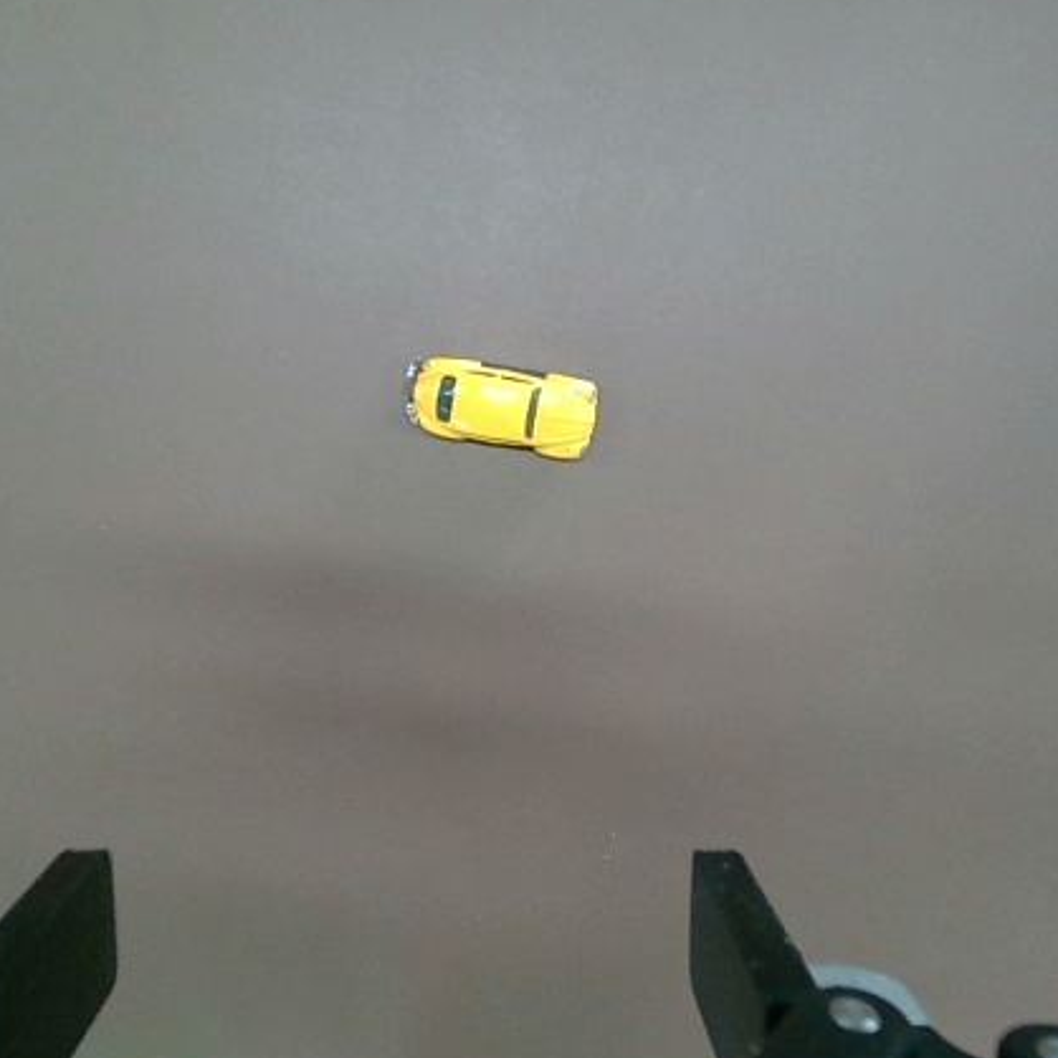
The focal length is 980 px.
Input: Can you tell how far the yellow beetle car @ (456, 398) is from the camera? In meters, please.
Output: 0.557m
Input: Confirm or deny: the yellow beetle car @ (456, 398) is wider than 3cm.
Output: yes
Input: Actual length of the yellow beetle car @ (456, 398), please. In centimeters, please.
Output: 11.2cm
